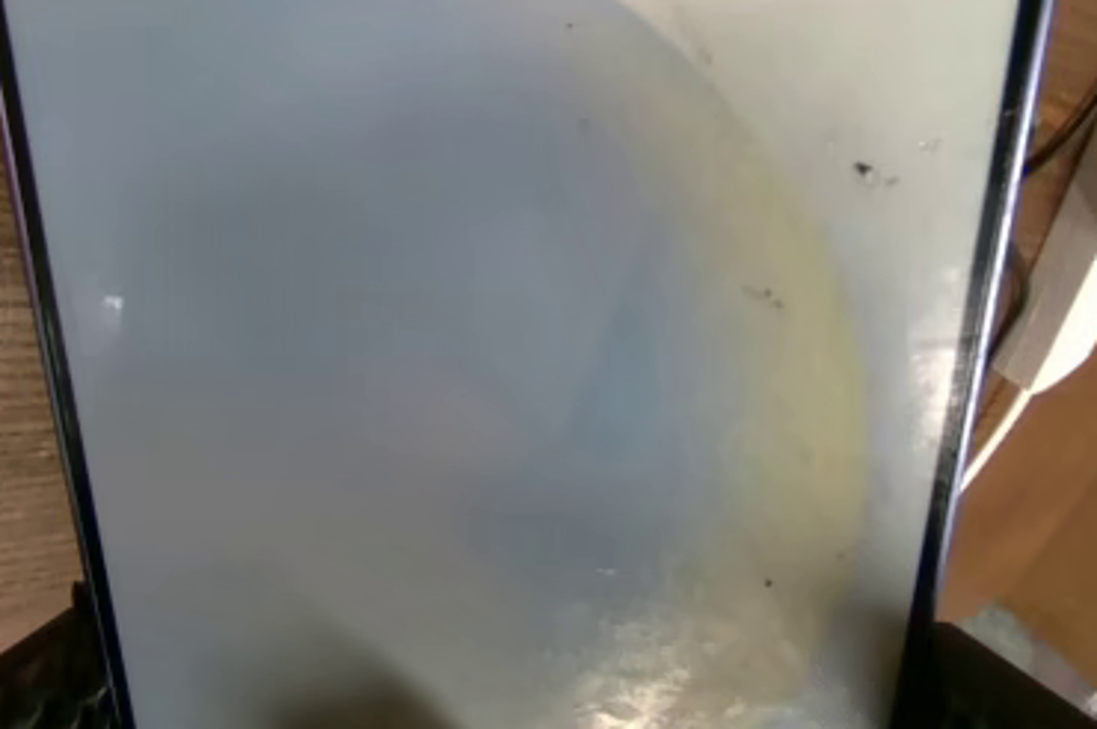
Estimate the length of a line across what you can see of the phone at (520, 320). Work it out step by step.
Real span ≈ 7.3 cm
Edge pixels: (40, 320), (988, 320)
Span in pixels = 988 - 40 = 948 px
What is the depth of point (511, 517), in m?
0.080
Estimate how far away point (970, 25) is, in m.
0.067
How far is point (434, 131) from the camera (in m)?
0.069
